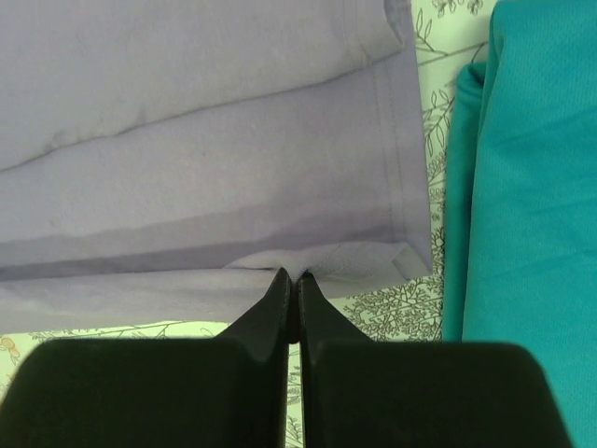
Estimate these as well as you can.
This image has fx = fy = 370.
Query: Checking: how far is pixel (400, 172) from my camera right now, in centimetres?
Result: Roughly 17.7 cm.
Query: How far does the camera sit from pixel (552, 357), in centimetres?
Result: I'd estimate 16.6 cm.
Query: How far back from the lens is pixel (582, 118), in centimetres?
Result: Approximately 12.7 cm.
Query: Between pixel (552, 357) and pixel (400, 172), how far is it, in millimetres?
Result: About 110 mm.
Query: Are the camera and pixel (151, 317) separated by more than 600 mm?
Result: No.
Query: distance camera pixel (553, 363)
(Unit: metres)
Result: The camera is 0.167 m from pixel (553, 363).
